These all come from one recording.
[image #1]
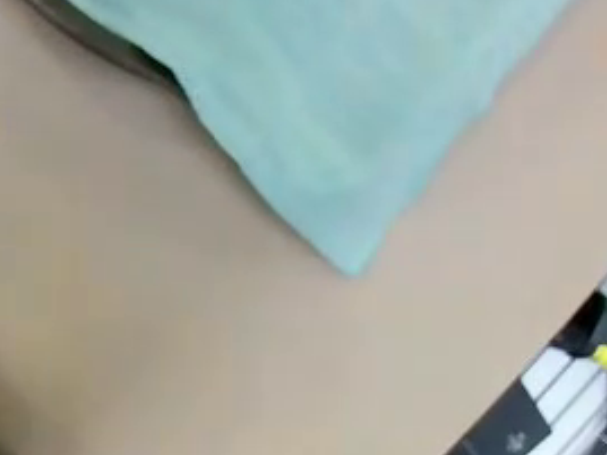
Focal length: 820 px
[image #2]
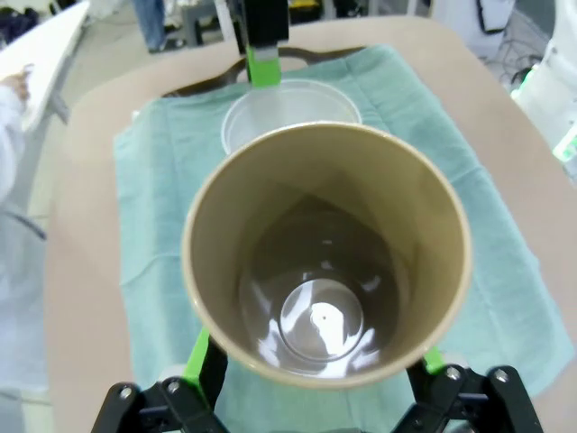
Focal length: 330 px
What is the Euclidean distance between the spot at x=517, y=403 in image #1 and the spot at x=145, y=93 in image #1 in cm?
Around 40.1 centimeters, point to point.
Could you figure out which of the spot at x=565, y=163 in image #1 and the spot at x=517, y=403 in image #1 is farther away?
The spot at x=517, y=403 in image #1 is further away.
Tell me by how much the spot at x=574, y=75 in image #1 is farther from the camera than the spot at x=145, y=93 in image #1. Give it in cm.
6.4 centimeters, approximately.
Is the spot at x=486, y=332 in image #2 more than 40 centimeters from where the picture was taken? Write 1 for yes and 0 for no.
0
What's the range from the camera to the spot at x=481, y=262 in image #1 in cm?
I'd say 40.9 centimeters.
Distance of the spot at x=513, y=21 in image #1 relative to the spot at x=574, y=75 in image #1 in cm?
It comes to 6.2 centimeters.
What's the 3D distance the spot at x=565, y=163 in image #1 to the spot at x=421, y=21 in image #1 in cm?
approx 11.7 centimeters
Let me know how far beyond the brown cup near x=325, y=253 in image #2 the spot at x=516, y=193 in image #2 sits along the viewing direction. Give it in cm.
12.2 centimeters.
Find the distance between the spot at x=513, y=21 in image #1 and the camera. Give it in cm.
Estimated at 35.9 centimeters.
